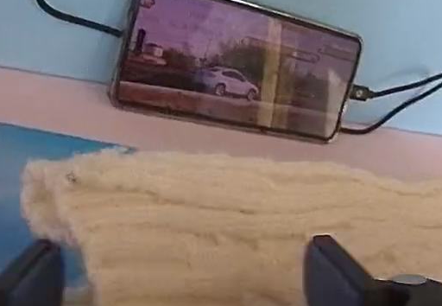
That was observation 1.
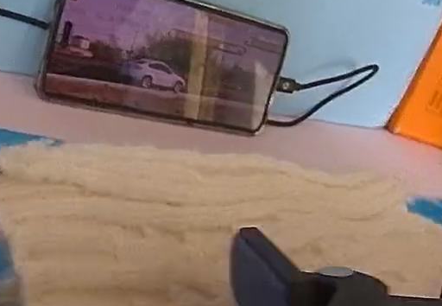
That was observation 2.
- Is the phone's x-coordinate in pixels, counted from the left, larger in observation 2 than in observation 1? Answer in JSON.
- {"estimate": "no"}
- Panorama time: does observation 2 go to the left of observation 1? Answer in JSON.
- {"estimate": "no"}
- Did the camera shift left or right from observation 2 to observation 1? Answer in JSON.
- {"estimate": "left"}
